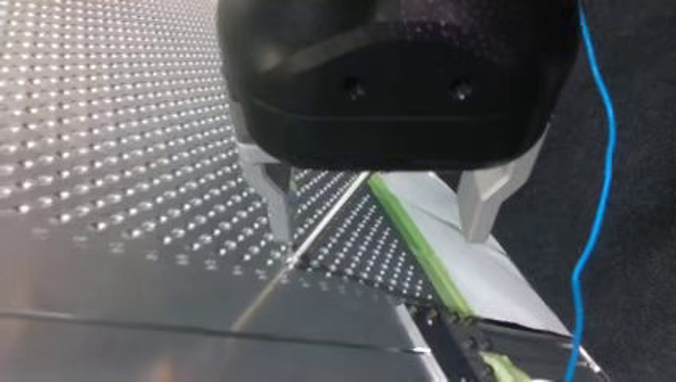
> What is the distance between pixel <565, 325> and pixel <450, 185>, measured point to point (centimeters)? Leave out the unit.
36.9
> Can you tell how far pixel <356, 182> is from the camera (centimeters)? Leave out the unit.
35.4
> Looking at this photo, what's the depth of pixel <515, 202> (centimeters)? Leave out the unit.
89.4
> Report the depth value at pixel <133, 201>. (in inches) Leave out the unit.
12.6
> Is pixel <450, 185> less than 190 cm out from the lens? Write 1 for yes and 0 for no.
1
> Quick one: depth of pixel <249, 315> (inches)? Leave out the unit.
12.1
